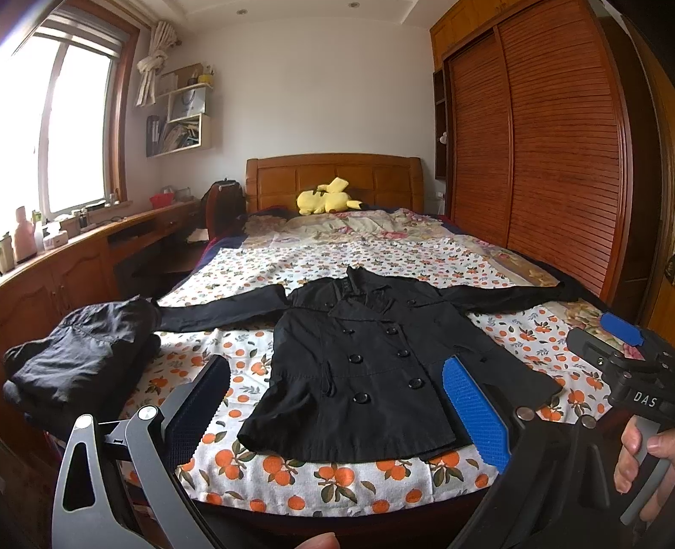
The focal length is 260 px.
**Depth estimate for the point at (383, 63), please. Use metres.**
The point at (383, 63) sits about 1.781 m away.

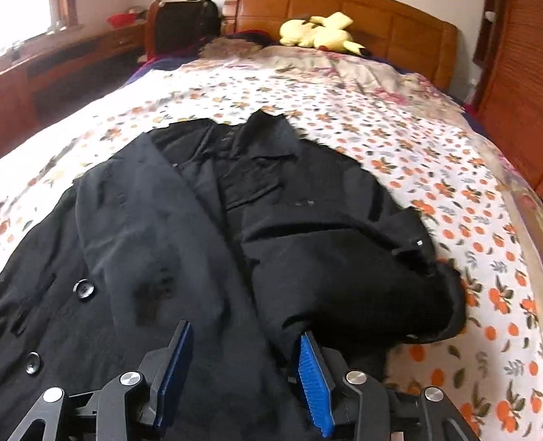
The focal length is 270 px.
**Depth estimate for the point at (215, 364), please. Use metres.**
The point at (215, 364) sits about 0.176 m away.

